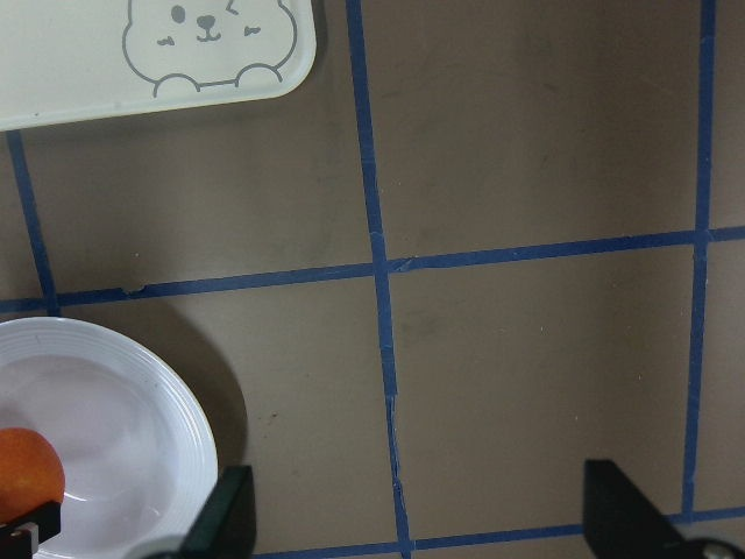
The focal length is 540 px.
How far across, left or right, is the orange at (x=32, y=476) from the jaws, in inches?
9.7 in to the left

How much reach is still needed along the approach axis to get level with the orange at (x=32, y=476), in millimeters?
197 mm

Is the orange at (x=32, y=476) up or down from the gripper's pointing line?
down

